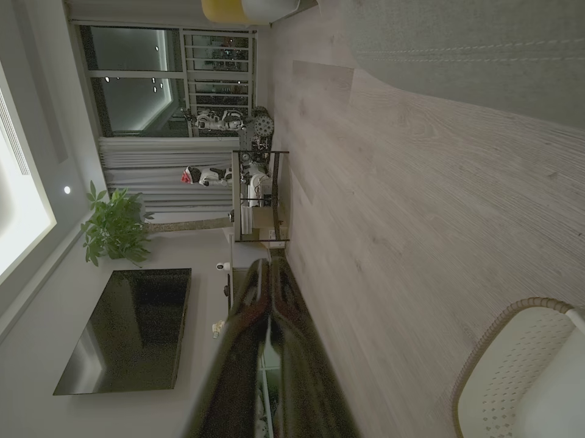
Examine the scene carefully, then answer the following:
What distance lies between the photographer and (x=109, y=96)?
3.63 meters

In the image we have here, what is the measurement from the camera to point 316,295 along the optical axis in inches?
73.91

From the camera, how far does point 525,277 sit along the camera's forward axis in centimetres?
55.0

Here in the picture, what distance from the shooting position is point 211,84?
3725mm

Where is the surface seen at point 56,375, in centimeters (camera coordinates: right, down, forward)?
(-171.3, 114.3, 205.4)

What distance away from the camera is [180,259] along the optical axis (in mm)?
3144

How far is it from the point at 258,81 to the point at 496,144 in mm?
3544

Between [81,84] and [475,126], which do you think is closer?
[475,126]

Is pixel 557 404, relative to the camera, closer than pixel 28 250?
Yes

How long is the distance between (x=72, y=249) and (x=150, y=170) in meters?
1.31

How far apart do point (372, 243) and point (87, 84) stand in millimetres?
3881

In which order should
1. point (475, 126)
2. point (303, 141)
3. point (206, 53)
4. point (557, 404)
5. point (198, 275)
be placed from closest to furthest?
point (557, 404) → point (475, 126) → point (303, 141) → point (198, 275) → point (206, 53)

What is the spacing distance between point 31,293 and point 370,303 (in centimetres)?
310.5

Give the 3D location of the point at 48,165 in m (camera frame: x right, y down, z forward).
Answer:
(-2.701, -0.598, 3.136)

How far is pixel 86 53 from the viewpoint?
3.31m

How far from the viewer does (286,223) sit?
8.877ft

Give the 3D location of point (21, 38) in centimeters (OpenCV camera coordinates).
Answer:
(-261.3, -175.1, 264.7)

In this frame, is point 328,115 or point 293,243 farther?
point 293,243

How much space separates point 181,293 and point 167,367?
0.74 m

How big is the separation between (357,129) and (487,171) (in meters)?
0.65

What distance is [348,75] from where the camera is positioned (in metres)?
1.26

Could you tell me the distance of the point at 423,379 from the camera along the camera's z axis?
0.84 m

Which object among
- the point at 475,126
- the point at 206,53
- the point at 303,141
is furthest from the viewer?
the point at 206,53
